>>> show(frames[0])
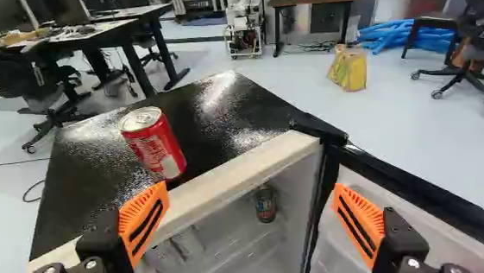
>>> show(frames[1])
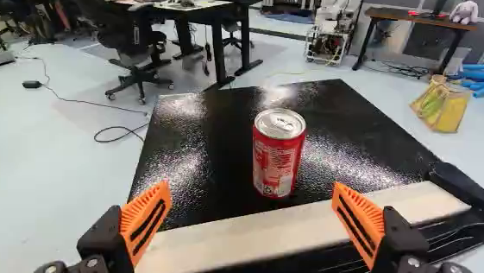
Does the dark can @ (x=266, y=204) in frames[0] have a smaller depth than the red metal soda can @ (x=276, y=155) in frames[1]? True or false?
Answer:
false
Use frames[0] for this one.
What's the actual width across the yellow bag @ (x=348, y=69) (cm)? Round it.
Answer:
roughly 35 centimeters
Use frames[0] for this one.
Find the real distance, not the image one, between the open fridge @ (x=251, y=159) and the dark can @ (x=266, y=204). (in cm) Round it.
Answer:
roughly 31 centimeters
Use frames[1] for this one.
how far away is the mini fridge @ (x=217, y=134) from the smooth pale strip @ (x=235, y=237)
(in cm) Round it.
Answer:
roughly 19 centimeters
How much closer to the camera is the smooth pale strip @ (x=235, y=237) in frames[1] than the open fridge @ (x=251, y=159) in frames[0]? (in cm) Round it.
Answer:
10 centimeters
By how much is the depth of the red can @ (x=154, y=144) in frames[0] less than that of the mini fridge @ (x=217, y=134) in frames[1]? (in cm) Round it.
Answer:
11 centimeters
